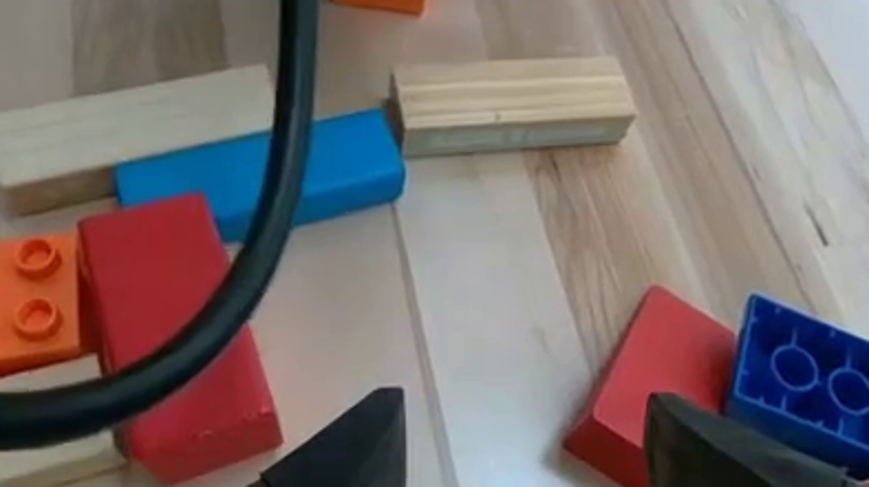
If the image were mirrored left-to-right, which side would the tan bar be on relative to the blue brick @ x=825, y=386, right or left? Format: JSON Answer: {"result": "right"}
Suppose the image is rotated so its right edge becomes the top edge. Would the tan bar be above or below the blue brick @ x=825, y=386? Format: JSON Answer: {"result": "below"}
